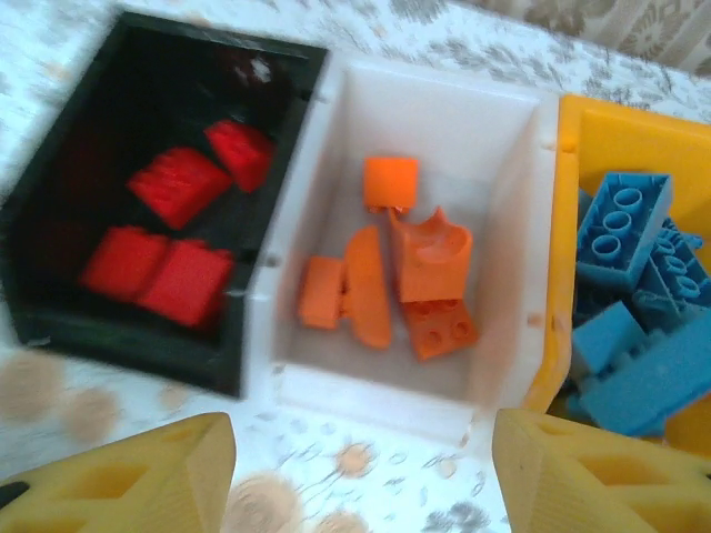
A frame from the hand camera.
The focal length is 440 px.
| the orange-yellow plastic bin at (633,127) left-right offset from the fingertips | right 14 centimeters |
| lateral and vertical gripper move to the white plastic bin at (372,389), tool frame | right 1 centimeter / down 6 centimeters |
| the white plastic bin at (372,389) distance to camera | 20 centimeters |
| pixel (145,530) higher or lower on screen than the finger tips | lower |
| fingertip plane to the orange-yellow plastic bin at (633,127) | 16 centimeters |
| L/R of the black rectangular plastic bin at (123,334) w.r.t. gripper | left |
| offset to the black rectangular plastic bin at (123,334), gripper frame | left 11 centimeters / down 4 centimeters / forward 10 centimeters |
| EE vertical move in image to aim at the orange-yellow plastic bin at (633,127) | up |
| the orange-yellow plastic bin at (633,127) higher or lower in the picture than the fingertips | higher |
